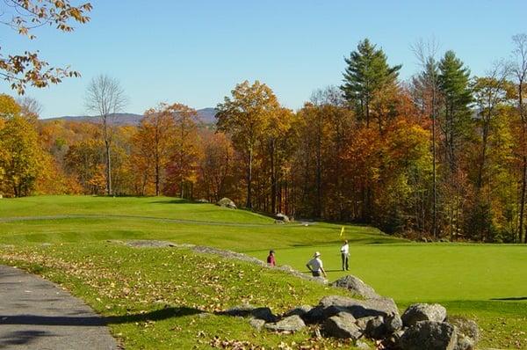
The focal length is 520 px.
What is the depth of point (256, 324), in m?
11.594
